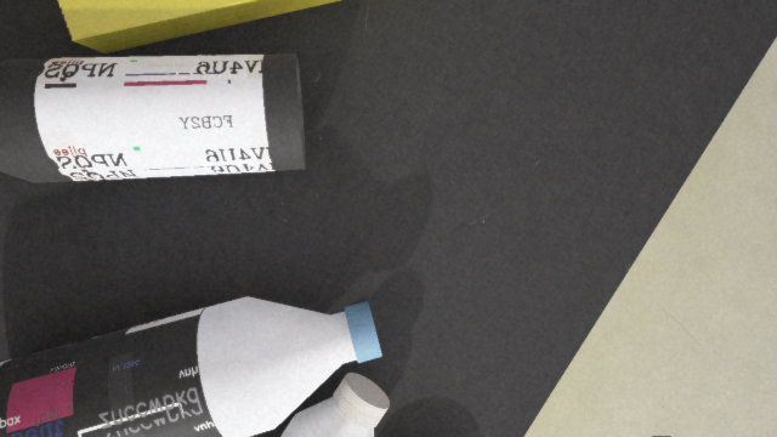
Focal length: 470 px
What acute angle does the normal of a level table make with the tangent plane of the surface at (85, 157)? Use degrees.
53
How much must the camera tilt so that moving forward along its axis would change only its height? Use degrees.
13
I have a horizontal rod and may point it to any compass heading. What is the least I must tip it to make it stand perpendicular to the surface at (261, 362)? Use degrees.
55
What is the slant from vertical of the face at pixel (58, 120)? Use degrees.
87
